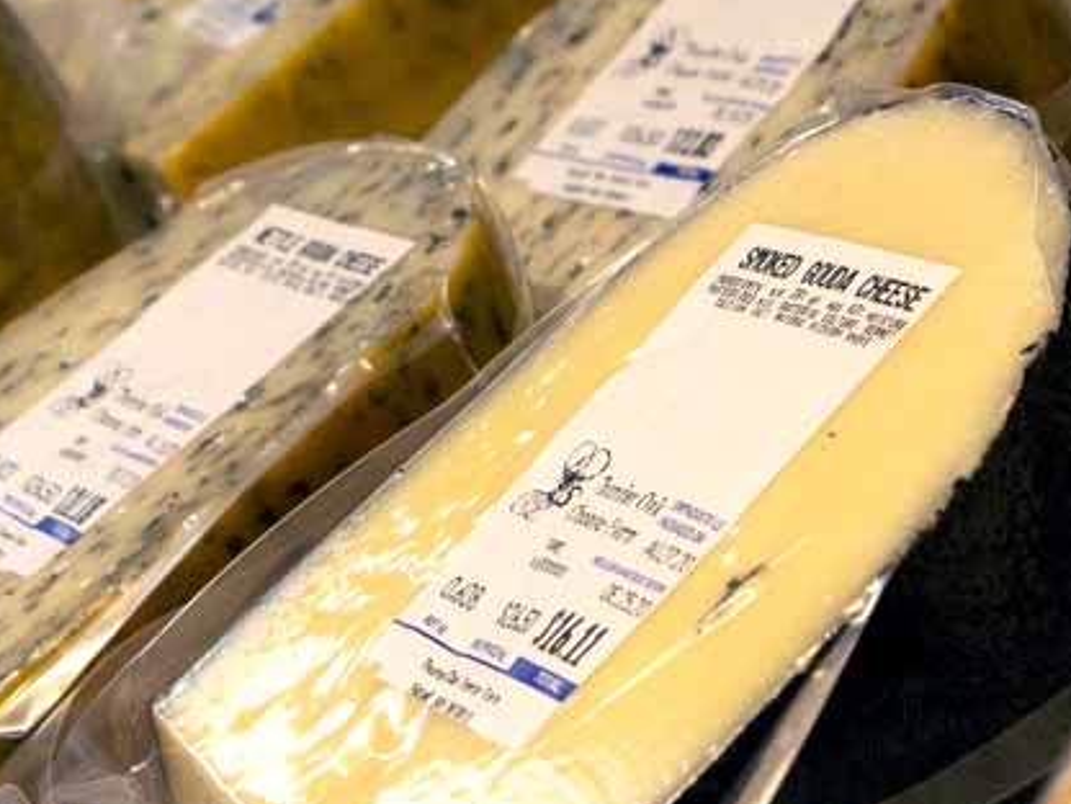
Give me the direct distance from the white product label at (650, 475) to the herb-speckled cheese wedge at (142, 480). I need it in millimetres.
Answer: About 110 mm.
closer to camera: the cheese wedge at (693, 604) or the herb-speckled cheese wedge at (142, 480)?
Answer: The cheese wedge.
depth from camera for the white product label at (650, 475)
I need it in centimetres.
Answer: About 45.8 cm.
